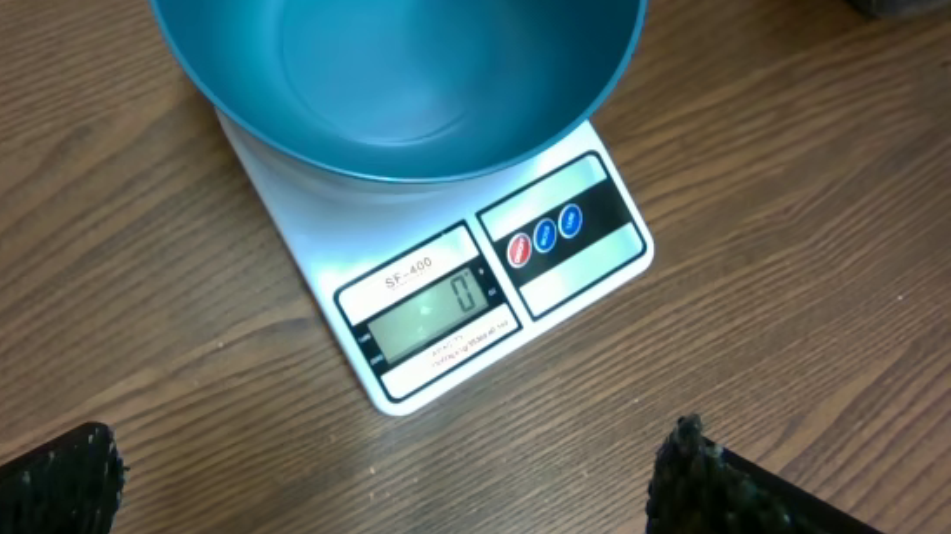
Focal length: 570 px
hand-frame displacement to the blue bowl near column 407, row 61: 0.5 cm right, 4.1 cm up, 18.4 cm forward.
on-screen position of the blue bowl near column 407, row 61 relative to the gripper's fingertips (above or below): Above.
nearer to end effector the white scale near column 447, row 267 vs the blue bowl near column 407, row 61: The white scale.
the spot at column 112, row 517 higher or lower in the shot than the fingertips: Lower.
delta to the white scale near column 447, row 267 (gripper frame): 2.3 cm right, 4.1 cm down, 15.1 cm forward.
